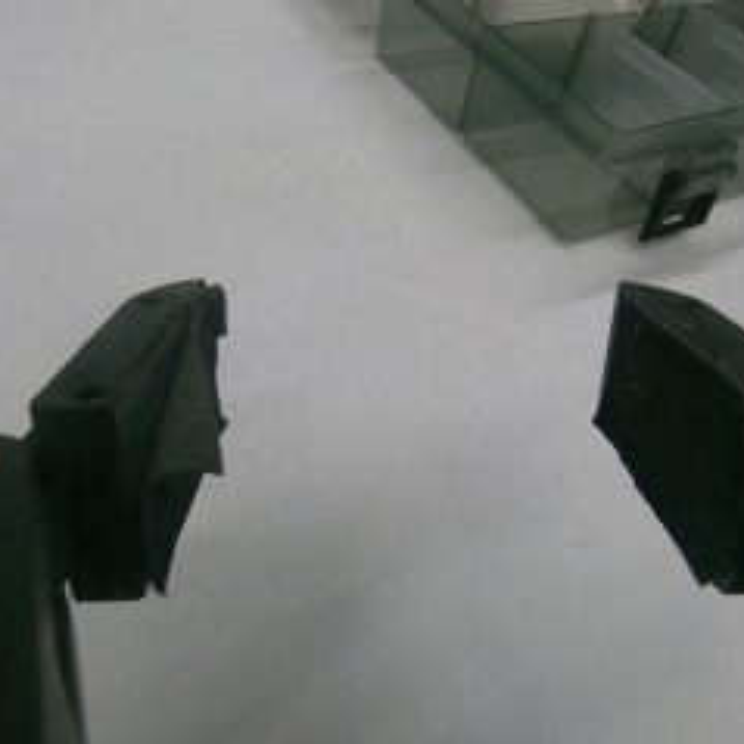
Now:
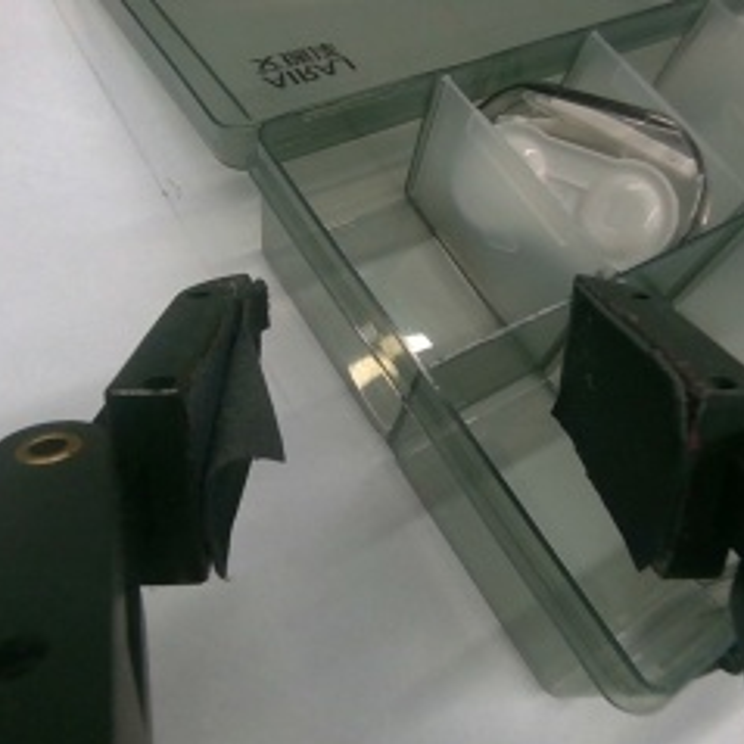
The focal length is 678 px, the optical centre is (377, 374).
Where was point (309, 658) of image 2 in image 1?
[412, 214]
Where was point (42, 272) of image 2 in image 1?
[239, 50]
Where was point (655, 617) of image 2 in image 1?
[638, 221]
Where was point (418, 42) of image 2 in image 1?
out of view
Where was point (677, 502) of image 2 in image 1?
on the gripper
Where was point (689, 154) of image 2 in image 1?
out of view
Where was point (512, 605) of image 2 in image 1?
[541, 182]
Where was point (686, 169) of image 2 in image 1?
out of view
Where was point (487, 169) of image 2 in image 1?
out of view
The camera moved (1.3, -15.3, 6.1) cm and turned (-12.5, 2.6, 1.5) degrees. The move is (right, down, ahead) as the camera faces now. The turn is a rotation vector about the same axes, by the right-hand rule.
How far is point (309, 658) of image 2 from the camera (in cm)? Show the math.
In image 1: (412, 214)
Lens distortion: small
Without the rotation = (412, 214) rotated by (12.5, -2.6, -1.5) degrees = (376, 46)
Shift in y = 46 - 658 = -612 px
Pixels from centre = 46 - 374 = -328 px
Depth = (focal length · move down - pixels from centre · move ahead) / shift = (678 · (-15.3) - (-328) · 6.1) / (-612) = (-10373.4 - (-2000.8)) / (-612) = -8372.6 / (-612) = 13.7 cm
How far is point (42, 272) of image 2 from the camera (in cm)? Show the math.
In image 1: (239, 50)
Lens distortion: small
Without the rotation = (239, 50) rotated by (12.5, -2.6, -1.5) degrees = (172, -157)
Shift in y = -157 - 272 = -429 px
Pixels from centre = -157 - 374 = -531 px
Depth = (focal length · move down - pixels from centre · move ahead) / shift = (678 · (-15.3) - (-531) · 6.1) / (-429) = (-10373.4 - (-3239.1)) / (-429) = -7134.3 / (-429) = 16.6 cm
